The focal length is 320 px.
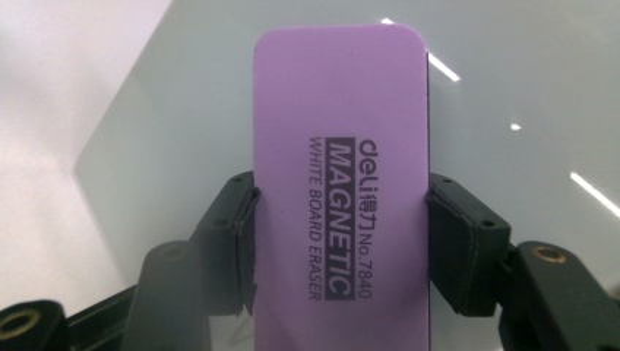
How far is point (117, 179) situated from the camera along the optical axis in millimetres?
193

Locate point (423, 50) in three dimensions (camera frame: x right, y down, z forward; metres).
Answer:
(0.031, -0.034, 0.084)

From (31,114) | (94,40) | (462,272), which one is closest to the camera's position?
(462,272)

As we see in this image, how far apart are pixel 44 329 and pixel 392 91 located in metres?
0.088

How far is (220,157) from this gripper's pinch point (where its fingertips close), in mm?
69

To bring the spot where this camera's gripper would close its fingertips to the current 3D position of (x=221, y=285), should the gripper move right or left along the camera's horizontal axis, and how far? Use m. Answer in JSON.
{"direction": "left", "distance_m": 0.029}

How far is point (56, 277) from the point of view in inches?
6.98

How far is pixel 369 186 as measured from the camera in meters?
0.085

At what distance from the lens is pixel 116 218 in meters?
0.194

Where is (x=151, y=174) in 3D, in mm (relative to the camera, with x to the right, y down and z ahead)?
(-89, -1, 178)

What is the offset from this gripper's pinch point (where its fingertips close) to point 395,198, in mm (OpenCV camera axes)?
(14, -2, -28)

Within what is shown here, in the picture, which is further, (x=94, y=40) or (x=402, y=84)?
(x=94, y=40)

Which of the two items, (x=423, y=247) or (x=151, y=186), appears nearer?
(x=423, y=247)

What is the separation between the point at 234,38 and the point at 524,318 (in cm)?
15.0

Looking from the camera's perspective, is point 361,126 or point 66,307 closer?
point 361,126

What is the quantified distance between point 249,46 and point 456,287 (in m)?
0.129

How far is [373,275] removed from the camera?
8.5cm

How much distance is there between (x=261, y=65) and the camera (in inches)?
3.49

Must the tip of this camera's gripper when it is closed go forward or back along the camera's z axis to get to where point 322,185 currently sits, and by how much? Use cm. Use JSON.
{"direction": "back", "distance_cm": 2.6}

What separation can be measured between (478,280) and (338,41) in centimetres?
6.9

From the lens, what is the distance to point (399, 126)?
84 mm

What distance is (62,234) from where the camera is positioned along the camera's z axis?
192 millimetres

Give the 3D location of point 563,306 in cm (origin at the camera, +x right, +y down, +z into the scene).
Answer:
(4.2, 2.2, 5.2)

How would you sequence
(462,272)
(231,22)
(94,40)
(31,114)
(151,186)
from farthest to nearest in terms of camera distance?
1. (94,40)
2. (31,114)
3. (151,186)
4. (231,22)
5. (462,272)

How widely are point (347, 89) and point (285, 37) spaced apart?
0.074 ft

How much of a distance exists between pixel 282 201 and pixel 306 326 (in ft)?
0.114

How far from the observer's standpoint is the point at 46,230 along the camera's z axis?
0.190 metres
